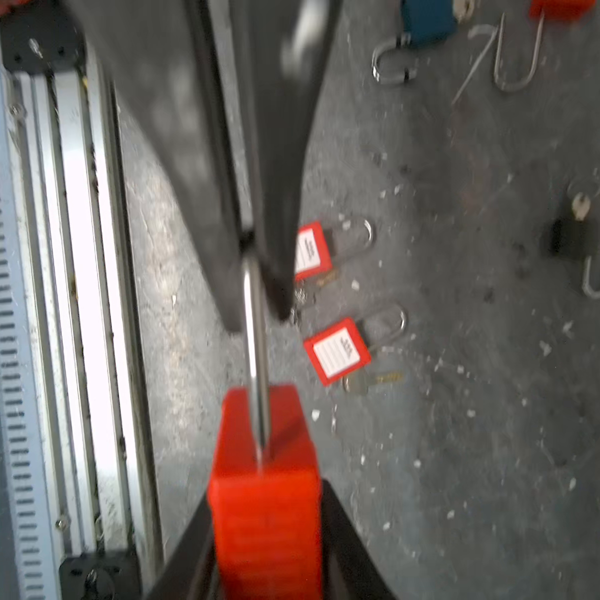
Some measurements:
Prompt: If something is placed just left of the black padlock located at (572, 236) in the picture, is it on the side of the black padlock located at (572, 236) that faces the blue padlock located at (426, 20)?
Response: Yes

Prompt: If the red padlock located at (262, 499) and the metal rail located at (81, 260) were packed into a tray keeping their left-to-right order from the photo, which end would the metal rail located at (81, 260) go in, left or right?
Response: Left

Prompt: Nudge the metal rail located at (81, 260) a little rightward in the picture: are the blue padlock located at (426, 20) and the metal rail located at (81, 260) then further apart or closer together?
Response: Closer together

Prompt: Picture this frame reflected across its vertical center line. On which side of the red padlock located at (262, 499), right or left, does the brass key located at (369, 381) land?
Response: Left

Prompt: If you were moving the black padlock located at (572, 236) instead, would you move it left or right, as the camera sees it, to put it dead centre?
Response: Left

